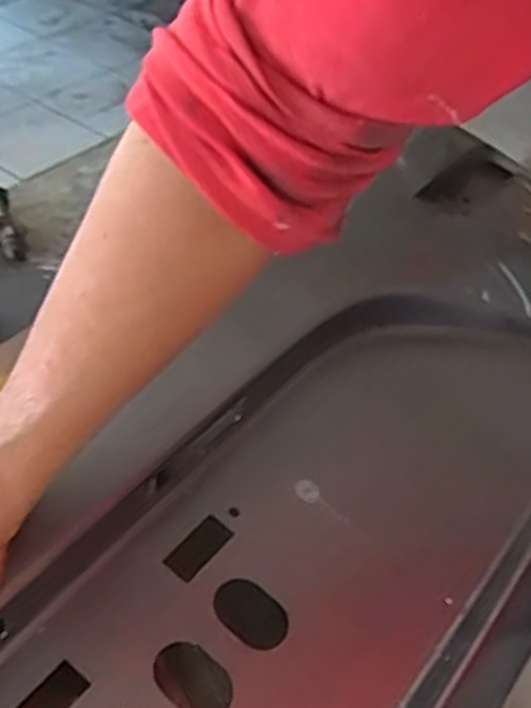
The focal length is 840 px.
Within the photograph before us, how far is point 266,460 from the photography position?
1.966 feet

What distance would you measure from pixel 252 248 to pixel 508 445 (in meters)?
0.397

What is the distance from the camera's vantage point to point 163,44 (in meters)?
0.333

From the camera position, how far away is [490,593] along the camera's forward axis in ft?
1.849

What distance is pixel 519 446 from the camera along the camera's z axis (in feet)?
2.259

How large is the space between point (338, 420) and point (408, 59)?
377 mm

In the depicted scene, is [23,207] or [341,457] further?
[23,207]

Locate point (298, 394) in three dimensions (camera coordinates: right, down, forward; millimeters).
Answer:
(25, 31, 636)

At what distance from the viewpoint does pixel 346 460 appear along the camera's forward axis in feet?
2.067

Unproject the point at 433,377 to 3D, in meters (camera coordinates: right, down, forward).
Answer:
(0.138, 0.020, 0.699)

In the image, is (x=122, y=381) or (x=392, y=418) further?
(x=392, y=418)

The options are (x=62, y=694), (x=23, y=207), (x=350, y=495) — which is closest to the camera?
(x=62, y=694)

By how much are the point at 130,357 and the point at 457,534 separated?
35.6cm

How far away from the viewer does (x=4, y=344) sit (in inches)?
28.77

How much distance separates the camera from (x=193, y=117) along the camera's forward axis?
32.2cm

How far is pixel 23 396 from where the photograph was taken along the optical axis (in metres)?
0.394

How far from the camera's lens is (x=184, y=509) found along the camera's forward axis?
22.00 inches

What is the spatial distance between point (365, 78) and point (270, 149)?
4.4 centimetres

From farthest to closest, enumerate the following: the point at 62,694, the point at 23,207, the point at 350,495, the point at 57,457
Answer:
1. the point at 23,207
2. the point at 350,495
3. the point at 62,694
4. the point at 57,457

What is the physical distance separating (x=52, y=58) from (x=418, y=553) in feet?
7.508

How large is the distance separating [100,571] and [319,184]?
0.297 m

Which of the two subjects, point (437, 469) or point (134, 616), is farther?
point (437, 469)

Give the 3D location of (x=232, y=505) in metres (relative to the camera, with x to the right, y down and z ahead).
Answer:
(-0.023, 0.105, 0.572)
